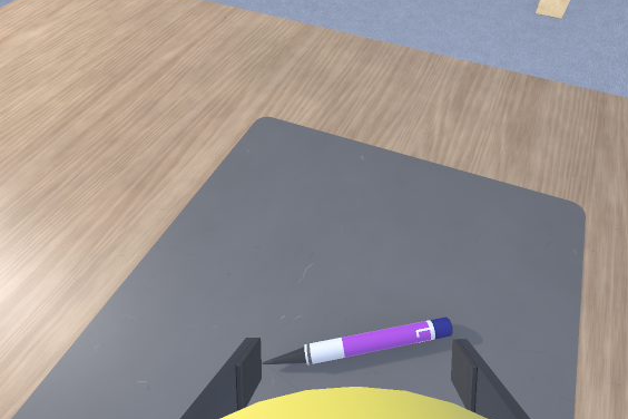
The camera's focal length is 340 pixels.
How far in front of the tool tip does the marker sit along the tool axis, ignoring sideways offset (inches)? Leave out the unit.
4.2
In 3D, how far are the fingertips from the spot at pixel column 251, row 322 (inches)? Leave out the unit.
6.1
Where does the marker sit laterally compared with the fingertips (inches)? Leave out the unit. Use signs: + is right.
+0.3
